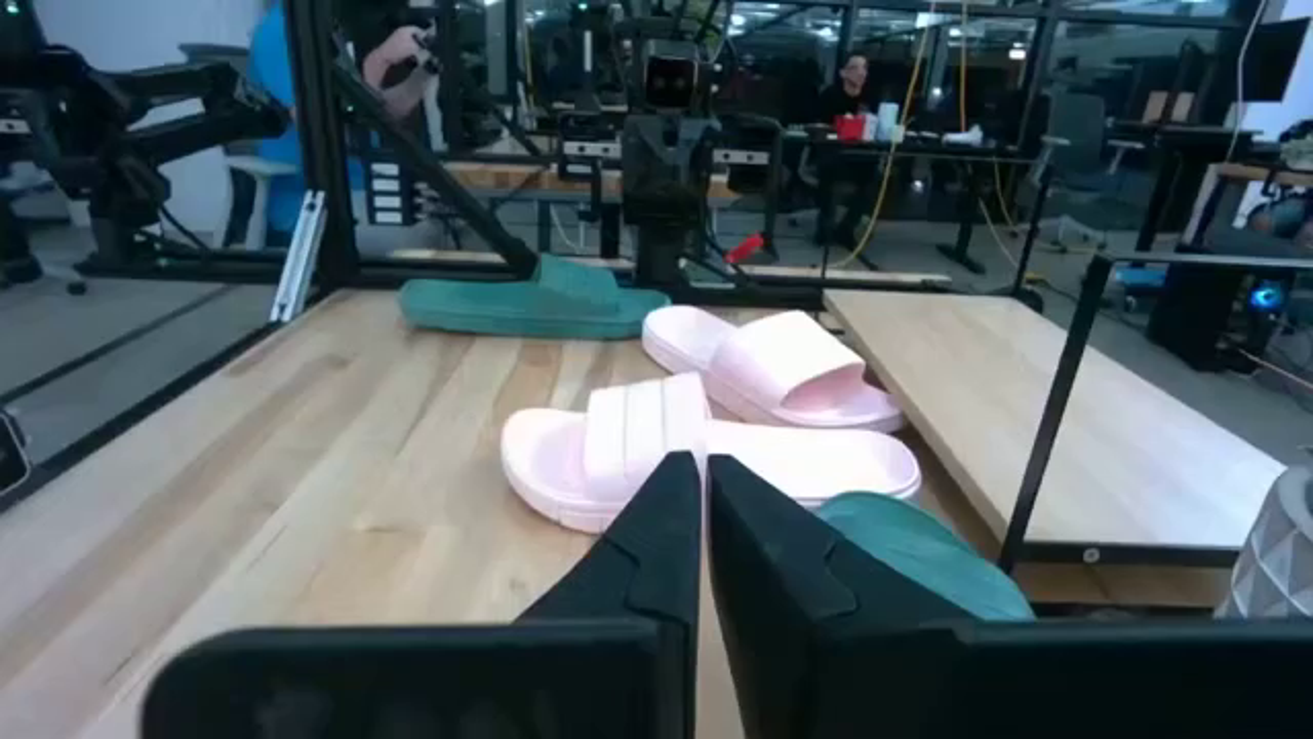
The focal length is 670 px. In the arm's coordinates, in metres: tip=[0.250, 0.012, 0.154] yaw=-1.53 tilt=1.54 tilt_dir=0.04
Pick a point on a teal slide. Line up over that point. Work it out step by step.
Teal slide: pixel (934, 555)
Spot straight below the gripper: below the picture
Error right in the picture ≈ 0.120 m
Error up in the picture ≈ 0.147 m
Picture right, in the arm's axes = (cos(yaw), sin(yaw)) = (cos(-1.53), sin(-1.53)) = (0.041, -0.999)
Picture up, in the arm's axes = (-sin(yaw), cos(yaw)) = (0.999, 0.041)
Move = error right × picture right + error up × picture up = 0.120 × (0.041, -0.999) + 0.147 × (0.999, 0.041) = (0.152, -0.114) m
Target = tip + move = (0.250, 0.012) + (0.152, -0.114) = (0.402, -0.102) m
Distance to move = √(0.152² + (-0.114)²) = 0.190 m
Lined up before moving (within 0.02 m)? 0.190 ≥ 0.02, so no
